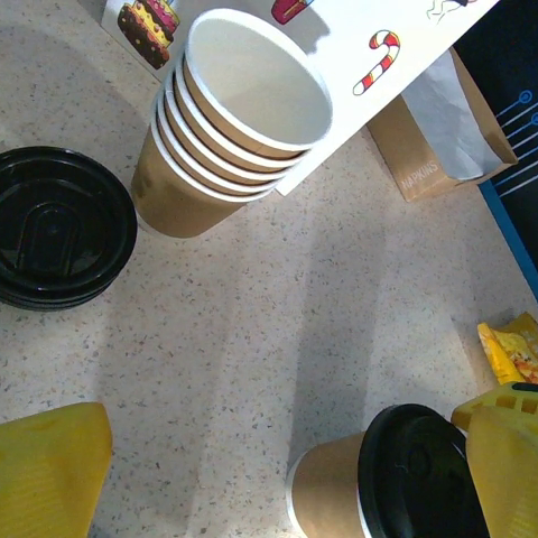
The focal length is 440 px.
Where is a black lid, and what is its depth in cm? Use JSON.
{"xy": [46, 219], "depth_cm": 25.2}
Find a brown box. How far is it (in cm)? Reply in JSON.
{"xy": [411, 159], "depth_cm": 49.0}
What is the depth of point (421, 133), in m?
0.473
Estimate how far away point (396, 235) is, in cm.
47.9
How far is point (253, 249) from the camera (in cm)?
36.3
